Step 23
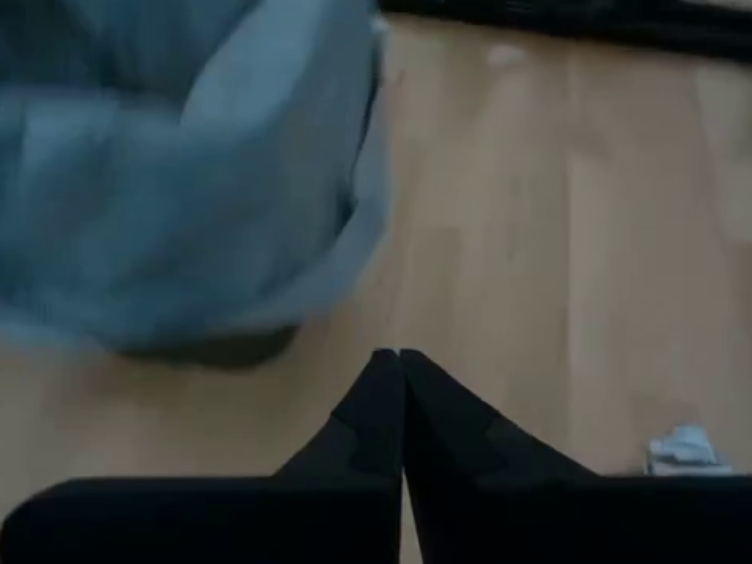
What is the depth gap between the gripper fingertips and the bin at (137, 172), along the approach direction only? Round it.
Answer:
~0.06 m.
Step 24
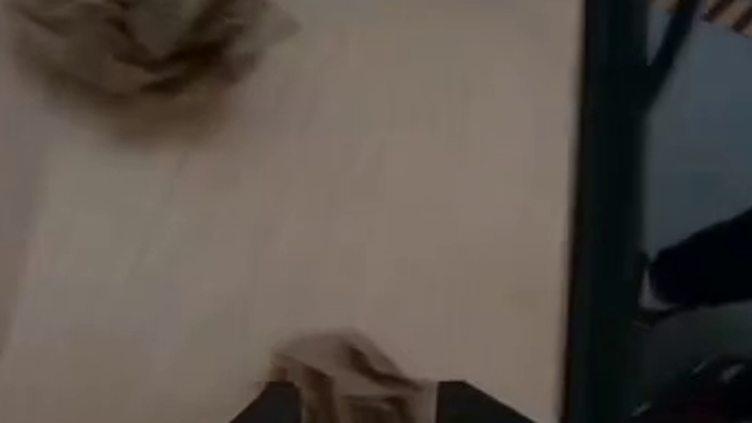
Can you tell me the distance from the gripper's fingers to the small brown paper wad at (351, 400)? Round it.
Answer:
~0.03 m.
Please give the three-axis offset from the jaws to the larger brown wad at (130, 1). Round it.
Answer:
0.04 m to the left, 0.06 m up, 0.04 m forward.
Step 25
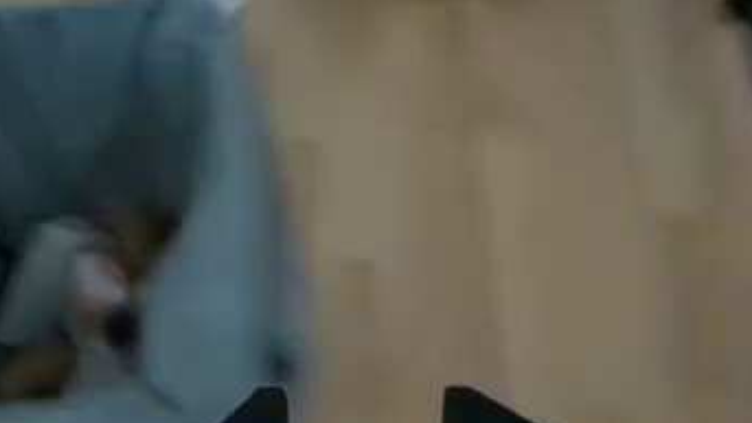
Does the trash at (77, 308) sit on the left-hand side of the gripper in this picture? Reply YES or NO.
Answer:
YES.
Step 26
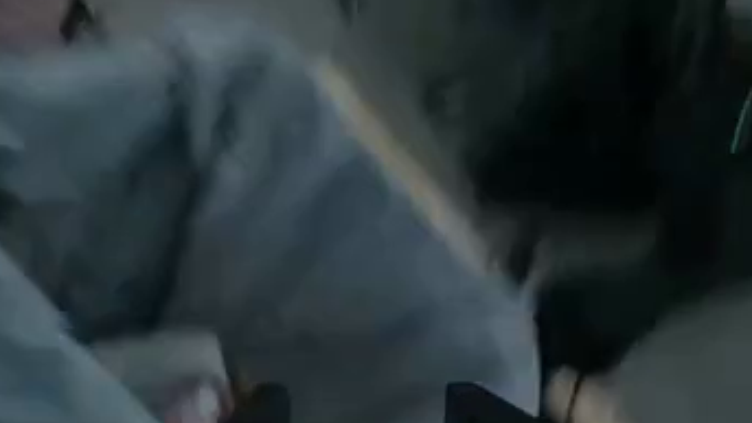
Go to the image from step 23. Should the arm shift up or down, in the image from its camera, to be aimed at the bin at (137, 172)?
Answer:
Up.
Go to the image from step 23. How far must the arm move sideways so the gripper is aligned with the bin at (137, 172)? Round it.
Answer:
0.08 m to the left.
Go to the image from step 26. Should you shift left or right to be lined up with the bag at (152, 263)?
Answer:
Left.
